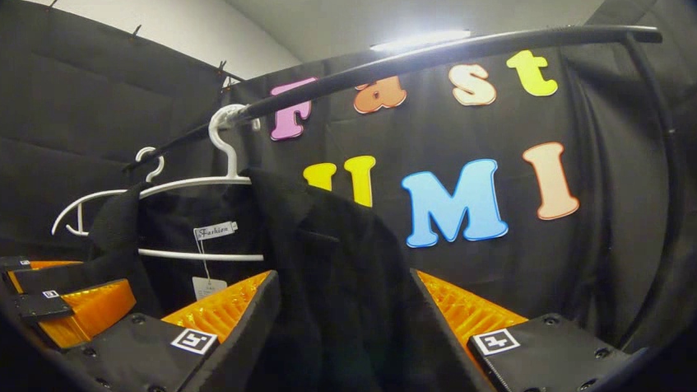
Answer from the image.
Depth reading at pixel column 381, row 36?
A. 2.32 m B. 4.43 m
A. 2.32 m
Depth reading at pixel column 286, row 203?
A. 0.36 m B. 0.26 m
B. 0.26 m
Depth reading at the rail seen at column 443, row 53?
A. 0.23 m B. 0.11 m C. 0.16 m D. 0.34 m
C. 0.16 m
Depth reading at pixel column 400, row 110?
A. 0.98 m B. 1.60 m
A. 0.98 m
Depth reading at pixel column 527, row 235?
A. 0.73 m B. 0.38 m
A. 0.73 m
